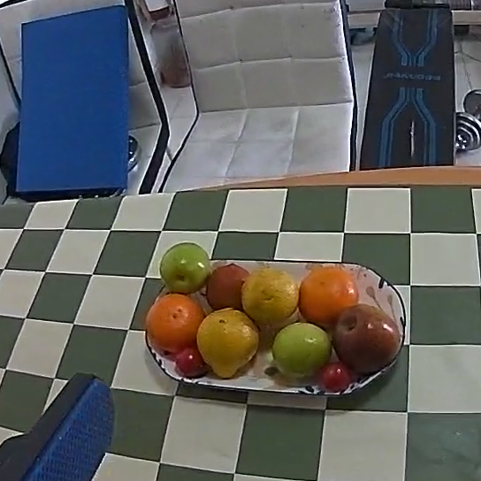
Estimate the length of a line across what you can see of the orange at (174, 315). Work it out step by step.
Actual size ≈ 6.4 cm
Opposite edges: (163, 351), (182, 294)
Size in pixels = √((182 - 163)² + (351 - 294)²) = 60 px
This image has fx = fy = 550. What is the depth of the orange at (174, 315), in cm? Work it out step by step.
Distance from the camera = focal length · actual size / size in pixels = 550 · 6.4 / 60 = 58.7 cm
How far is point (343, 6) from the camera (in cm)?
117.1
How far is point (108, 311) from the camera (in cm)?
62.8
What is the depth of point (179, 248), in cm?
58.0
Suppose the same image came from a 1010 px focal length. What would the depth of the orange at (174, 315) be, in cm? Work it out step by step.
Distance from the camera = focal length · actual size / size in pixels = 1010 · 6.4 / 60 = 107.7 cm
